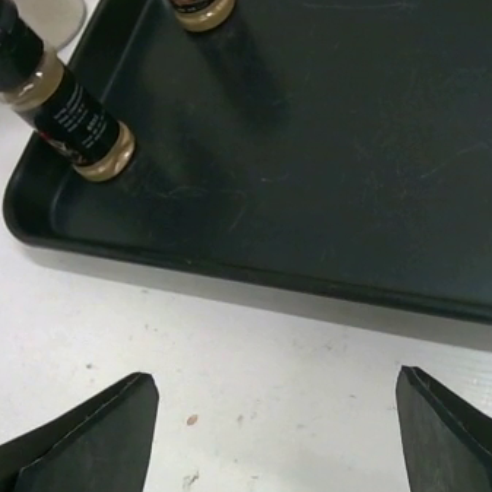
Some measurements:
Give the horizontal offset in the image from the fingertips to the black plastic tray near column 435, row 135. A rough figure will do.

right by 8 cm

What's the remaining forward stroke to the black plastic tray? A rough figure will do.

17 cm

